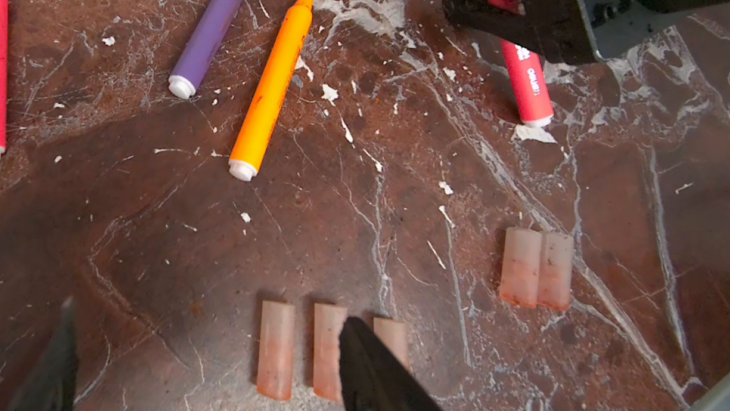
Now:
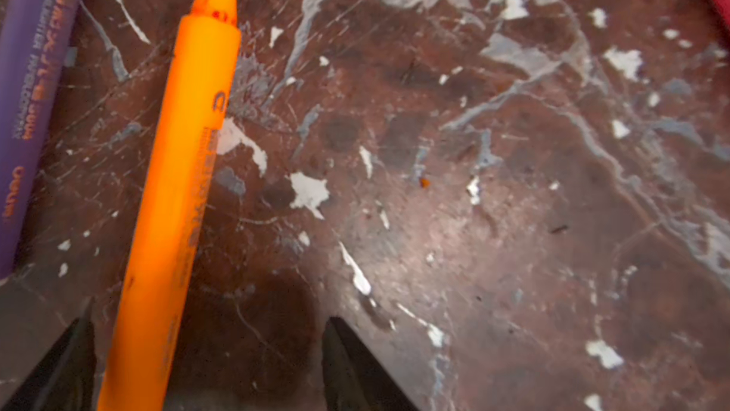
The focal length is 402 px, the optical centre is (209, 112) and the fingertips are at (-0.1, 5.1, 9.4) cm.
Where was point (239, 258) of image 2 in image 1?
[297, 114]
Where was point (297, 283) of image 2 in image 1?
[321, 130]
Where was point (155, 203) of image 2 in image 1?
[274, 70]
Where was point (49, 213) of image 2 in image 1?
[212, 75]
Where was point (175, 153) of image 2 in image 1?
[285, 52]
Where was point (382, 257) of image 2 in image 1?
[358, 127]
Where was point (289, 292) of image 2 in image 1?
[317, 134]
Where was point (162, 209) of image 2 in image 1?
[277, 72]
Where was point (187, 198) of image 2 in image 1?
[287, 71]
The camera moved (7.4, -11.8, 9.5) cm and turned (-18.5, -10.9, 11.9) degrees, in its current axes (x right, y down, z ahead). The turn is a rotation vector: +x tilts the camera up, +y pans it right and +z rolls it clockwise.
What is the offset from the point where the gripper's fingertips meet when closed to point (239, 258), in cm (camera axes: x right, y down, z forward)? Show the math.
Match in image 1: (297, 114)
Lens distortion: small
With the camera's turn undone = (297, 114) rotated by (18.5, 10.9, -11.9) degrees = (374, -54)
Disparity in y = -54 - 258 = -312 px
Pixels from centre = -54 - 112 = -166 px
Depth = (focal length × move down - pixels from centre × move ahead) / disparity = (402 × (-11.8) - (-166) × 9.5) / (-312) = (-4743.6 - (-1577)) / (-312) = -3166.6 / (-312) = 10.1 cm
Right of the camera ≈ 0.8 cm
Down from the camera ≈ 3.4 cm
From the fingertips = (right, down, depth) - fingertips = (0.8, 3.4, 10.1) - (-0.1, 5.1, 9.4) = (0.9, -1.7, 0.7) cm
Between the fingers? maybe
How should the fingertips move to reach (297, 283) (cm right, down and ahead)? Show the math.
Match in image 1: (321, 130)
Lens distortion: small
With the camera's turn undone = (321, 130) rotated by (18.5, 10.9, -11.9) degrees = (404, -42)
Disparity in y = -42 - 283 = -325 px
Pixels from centre = -42 - 112 = -154 px
Depth = (focal length × move down - pixels from centre × move ahead) / disparity = (402 × (-11.8) - (-154) × 9.5) / (-325) = (-4743.6 - (-1463)) / (-325) = -3280.6 / (-325) = 10.1 cm
Right of the camera ≈ 2.2 cm
Down from the camera ≈ 4.0 cm
From the fingertips = (right, down, depth) - fingertips = (2.2, 4.0, 10.1) - (-0.1, 5.1, 9.4) = (2.3, -1.1, 0.7) cm
Between the fingers? maybe
